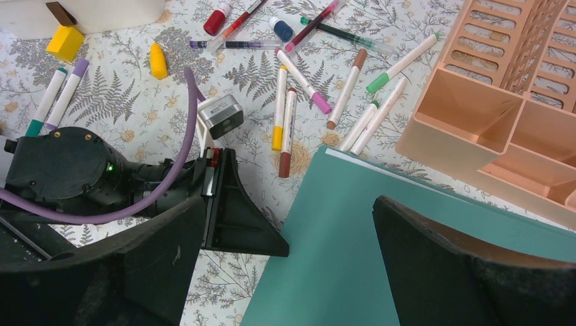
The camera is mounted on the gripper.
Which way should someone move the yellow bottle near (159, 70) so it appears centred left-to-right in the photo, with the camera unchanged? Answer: right
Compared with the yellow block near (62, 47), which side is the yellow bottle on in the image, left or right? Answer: right
